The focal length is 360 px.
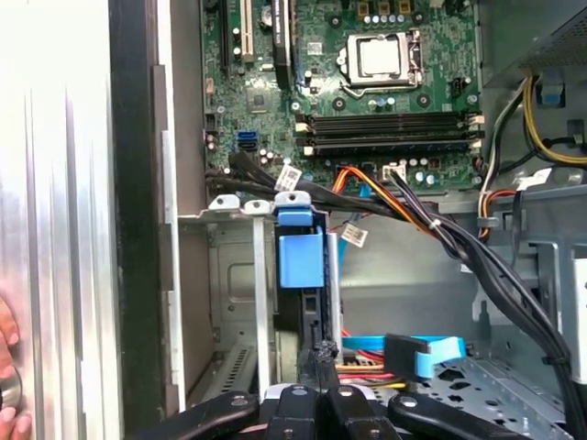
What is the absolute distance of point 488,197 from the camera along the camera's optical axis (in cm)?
30.2

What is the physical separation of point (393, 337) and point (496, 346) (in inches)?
9.54

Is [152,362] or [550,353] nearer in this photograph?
[152,362]

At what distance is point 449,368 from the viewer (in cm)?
30.5

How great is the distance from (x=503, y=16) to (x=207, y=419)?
14.11 inches

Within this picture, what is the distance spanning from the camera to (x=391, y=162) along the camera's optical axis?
0.30 m

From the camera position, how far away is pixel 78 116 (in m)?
0.34

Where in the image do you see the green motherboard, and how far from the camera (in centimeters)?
[394,100], 31.8 centimeters

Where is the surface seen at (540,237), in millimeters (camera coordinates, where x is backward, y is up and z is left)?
(-248, -10, -171)

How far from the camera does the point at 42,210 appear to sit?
0.34m

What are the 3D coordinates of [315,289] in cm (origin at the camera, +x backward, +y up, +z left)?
(-18.6, -3.3, -1.1)

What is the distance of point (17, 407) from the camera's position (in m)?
0.34

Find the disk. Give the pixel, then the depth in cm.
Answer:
(300, 276), 18.2 cm

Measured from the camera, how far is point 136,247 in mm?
165

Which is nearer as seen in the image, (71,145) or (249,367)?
(249,367)

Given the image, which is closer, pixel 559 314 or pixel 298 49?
pixel 559 314

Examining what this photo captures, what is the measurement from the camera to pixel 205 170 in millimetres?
320

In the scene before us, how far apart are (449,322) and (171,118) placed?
299 mm

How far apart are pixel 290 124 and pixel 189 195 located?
11.8cm
